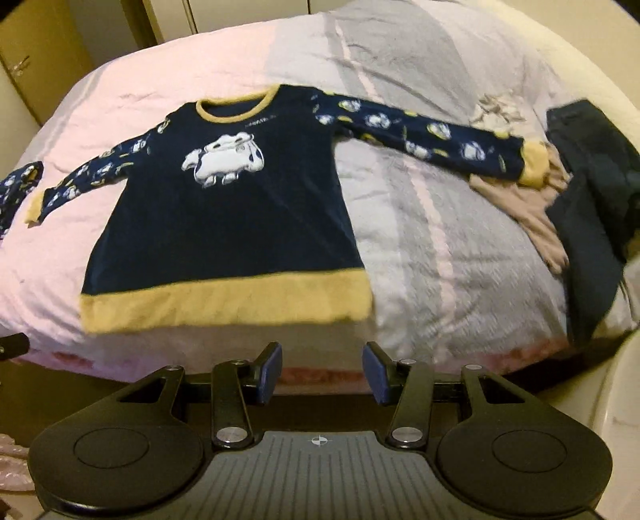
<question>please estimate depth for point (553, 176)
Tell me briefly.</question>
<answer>From the viewpoint of this photo, point (553, 176) is 0.410 m away.</answer>
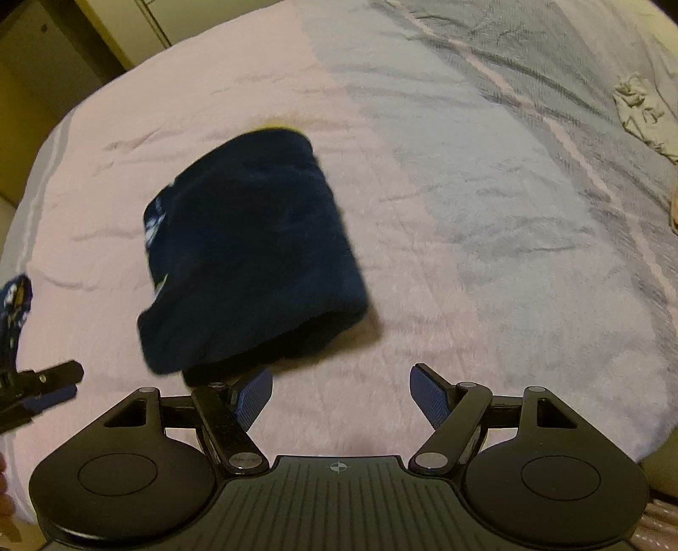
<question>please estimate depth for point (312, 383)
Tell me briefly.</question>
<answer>From the viewpoint of this photo, point (312, 383) is 0.303 m away.</answer>
